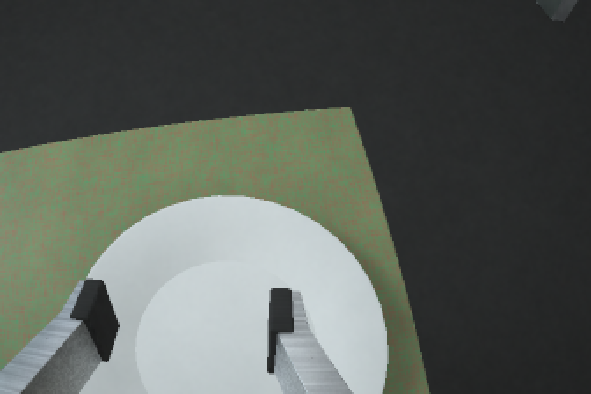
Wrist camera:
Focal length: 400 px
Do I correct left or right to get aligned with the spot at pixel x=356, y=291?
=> right
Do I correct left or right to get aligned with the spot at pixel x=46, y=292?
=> left
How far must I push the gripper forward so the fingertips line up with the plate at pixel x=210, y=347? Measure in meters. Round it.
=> 0.09 meters
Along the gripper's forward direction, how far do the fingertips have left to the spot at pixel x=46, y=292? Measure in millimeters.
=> 118 millimeters
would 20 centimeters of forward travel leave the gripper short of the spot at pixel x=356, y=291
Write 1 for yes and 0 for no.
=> 0
